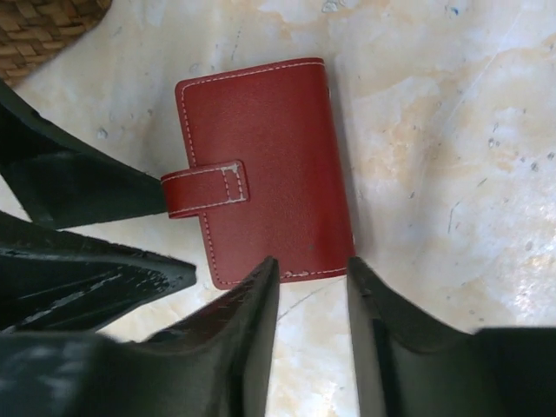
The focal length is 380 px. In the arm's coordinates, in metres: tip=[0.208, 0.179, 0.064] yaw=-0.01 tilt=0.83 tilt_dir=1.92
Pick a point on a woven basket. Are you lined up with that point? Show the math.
Woven basket: pixel (21, 30)
Where the gripper would land if lowered straight down: (339, 247)
Offset right in the image: about -0.188 m
Offset up in the image: about 0.115 m
Image right, in the arm's axes = (cos(yaw), sin(yaw)) = (cos(-0.01), sin(-0.01)) = (1.000, -0.010)
Image up, in the arm's axes = (-sin(yaw), cos(yaw)) = (0.010, 1.000)
Move = offset right * image right + offset up * image up = -0.188 * (1.000, -0.010) + 0.115 * (0.010, 1.000) = (-0.187, 0.117) m
Goal = tip + move = (0.208, 0.179) + (-0.187, 0.117) = (0.021, 0.296) m
Distance to move = sqrt((-0.187)^2 + 0.117^2) = 0.221 m
Lined up (within 0.02 m)? 0.221 >= 0.02, so no
